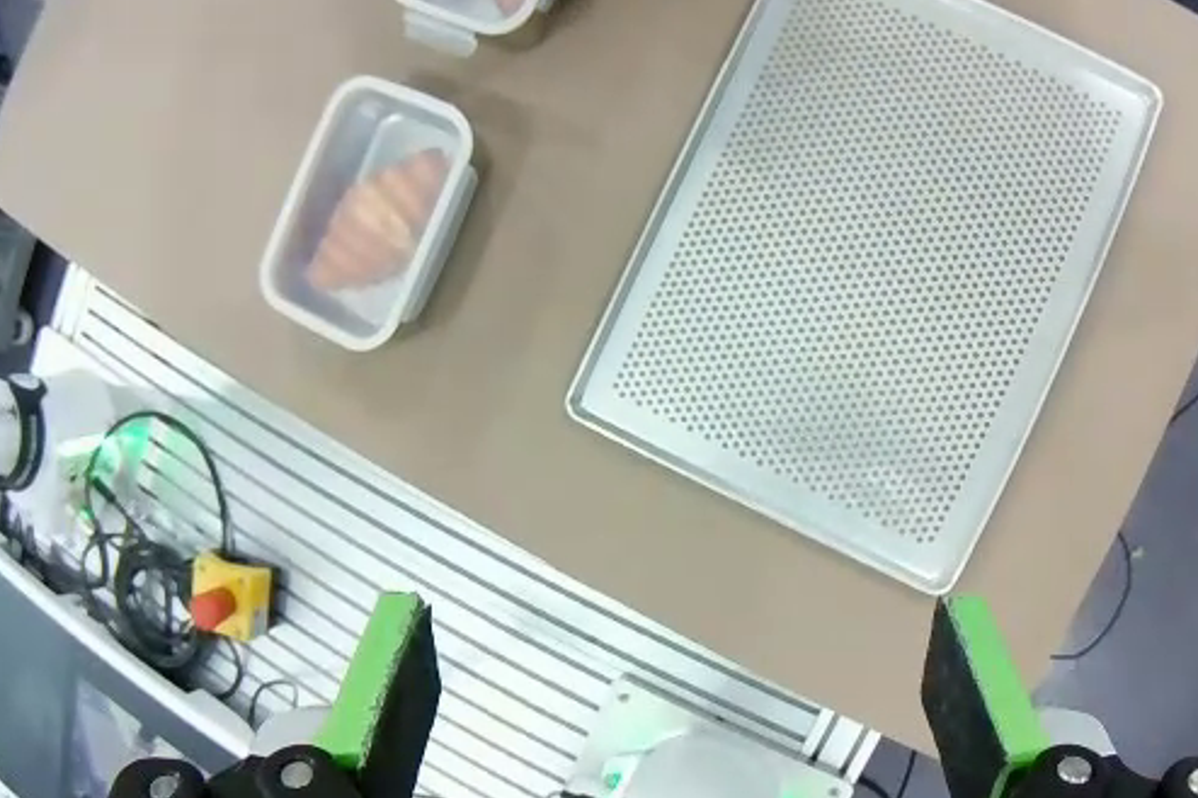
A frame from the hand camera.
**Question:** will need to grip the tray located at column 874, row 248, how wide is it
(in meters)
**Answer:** Something like 0.31 meters.

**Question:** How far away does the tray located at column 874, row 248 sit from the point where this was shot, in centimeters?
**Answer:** 61 centimeters from the camera.

